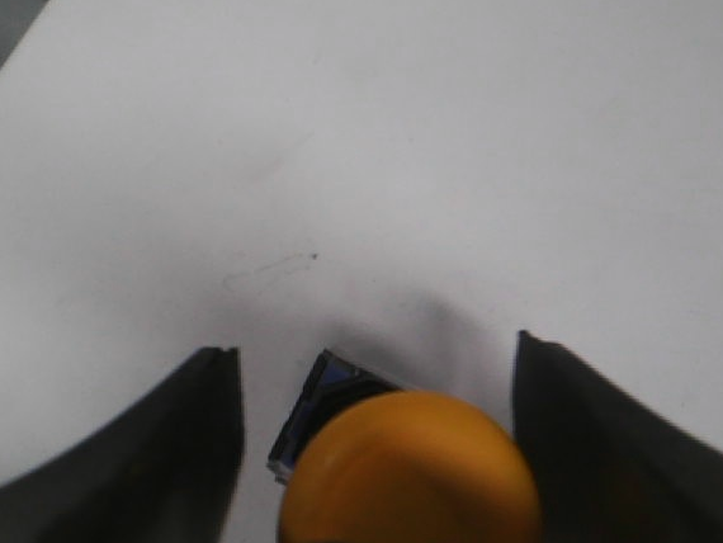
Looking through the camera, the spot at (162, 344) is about 15.9cm away.
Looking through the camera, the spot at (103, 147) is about 16.0cm away.
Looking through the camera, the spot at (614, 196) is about 17.6cm away.
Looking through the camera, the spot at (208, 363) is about 10.8cm away.
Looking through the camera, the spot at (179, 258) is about 16.1cm away.
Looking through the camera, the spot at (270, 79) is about 16.6cm away.
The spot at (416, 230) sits 16.8cm from the camera.
